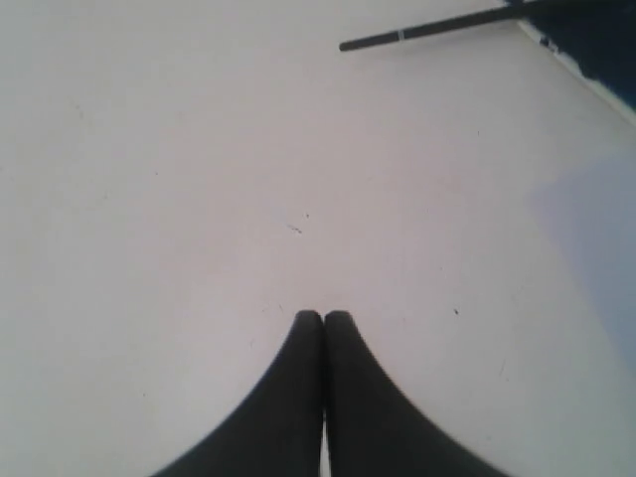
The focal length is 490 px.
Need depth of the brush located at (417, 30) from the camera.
44.5 cm
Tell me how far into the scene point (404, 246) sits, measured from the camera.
41.0 cm
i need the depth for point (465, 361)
37.4 cm
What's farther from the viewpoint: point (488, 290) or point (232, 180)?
point (232, 180)
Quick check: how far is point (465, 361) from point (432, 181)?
15.0 cm
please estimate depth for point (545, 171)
41.4 cm
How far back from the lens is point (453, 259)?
40.1 cm
